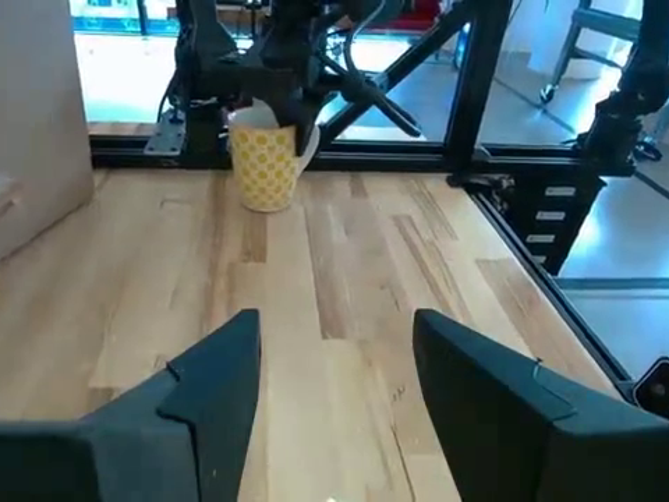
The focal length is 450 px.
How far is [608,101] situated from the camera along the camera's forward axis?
0.642 metres

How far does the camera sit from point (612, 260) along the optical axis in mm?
1950

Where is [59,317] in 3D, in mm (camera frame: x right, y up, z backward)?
(-242, -58, -377)

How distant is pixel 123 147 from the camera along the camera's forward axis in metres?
0.631

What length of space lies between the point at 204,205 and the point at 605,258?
1.908 m

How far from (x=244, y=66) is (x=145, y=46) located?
3.797 m

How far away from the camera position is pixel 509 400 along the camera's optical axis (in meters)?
0.068

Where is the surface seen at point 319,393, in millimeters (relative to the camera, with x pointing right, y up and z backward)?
(-12, -108, -341)

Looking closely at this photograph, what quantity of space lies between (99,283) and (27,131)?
0.166 metres

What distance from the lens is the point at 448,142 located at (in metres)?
0.653

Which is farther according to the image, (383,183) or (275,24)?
(383,183)

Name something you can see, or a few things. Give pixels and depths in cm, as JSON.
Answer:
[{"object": "yellow-patterned mug", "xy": [266, 162], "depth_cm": 49.0}]

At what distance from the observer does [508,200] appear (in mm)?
693

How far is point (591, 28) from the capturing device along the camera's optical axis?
128.05 inches

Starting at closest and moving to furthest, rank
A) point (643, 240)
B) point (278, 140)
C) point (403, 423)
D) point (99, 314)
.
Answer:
point (403, 423), point (99, 314), point (278, 140), point (643, 240)

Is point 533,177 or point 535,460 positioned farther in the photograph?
point 533,177

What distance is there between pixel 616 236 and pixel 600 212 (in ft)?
0.745

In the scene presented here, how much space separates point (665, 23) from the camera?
0.588 meters
